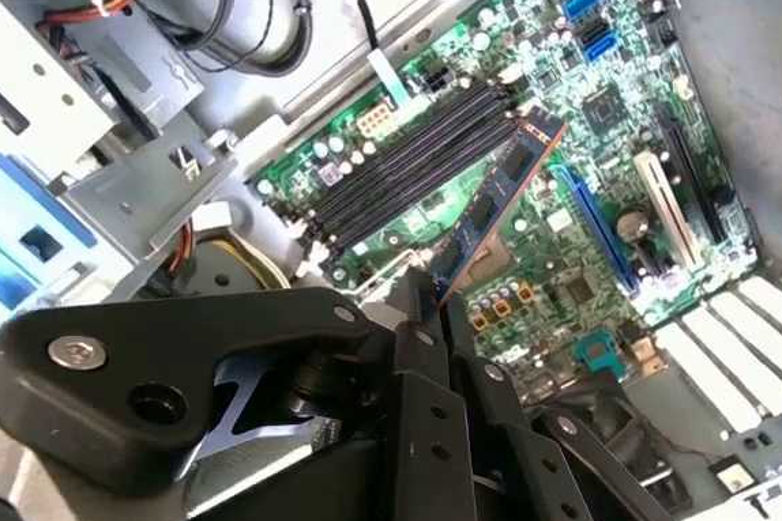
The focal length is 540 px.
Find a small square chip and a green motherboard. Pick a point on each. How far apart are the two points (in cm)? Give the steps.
Small square chip: at (604, 109), depth ~ 31.3 cm
Green motherboard: at (559, 310), depth ~ 38.1 cm
Offset in the image plane ~ 11.7 cm
Depth offset = 38.1 - 31.3 = 6.8 cm
Distance = sqrt(offset in the image plane**2 + depth offset**2) = sqrt(11.7**2 + 6.8**2) = 13.5 cm
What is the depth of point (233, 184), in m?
0.336
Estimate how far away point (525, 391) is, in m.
0.413
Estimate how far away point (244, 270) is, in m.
0.364
